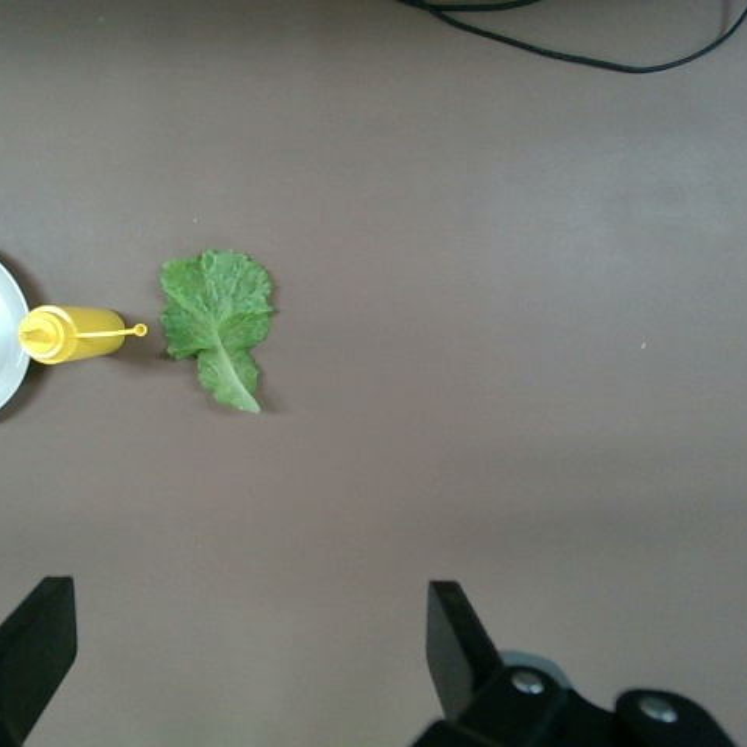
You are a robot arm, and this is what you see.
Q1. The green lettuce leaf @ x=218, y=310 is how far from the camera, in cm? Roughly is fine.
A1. Roughly 61 cm

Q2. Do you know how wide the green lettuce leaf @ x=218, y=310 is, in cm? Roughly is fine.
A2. Roughly 11 cm

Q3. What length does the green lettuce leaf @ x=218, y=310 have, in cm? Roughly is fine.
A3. Roughly 15 cm

